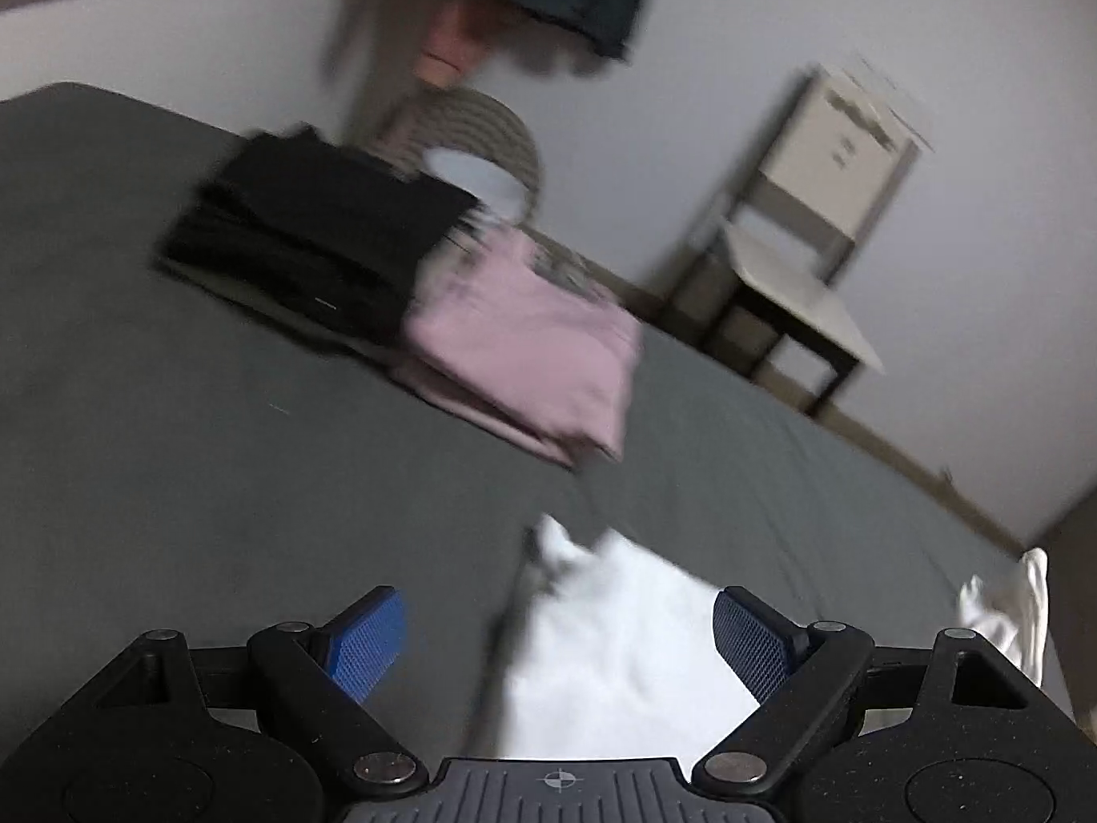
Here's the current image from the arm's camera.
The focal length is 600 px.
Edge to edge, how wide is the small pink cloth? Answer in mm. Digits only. 142
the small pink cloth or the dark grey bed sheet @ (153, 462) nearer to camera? dark grey bed sheet
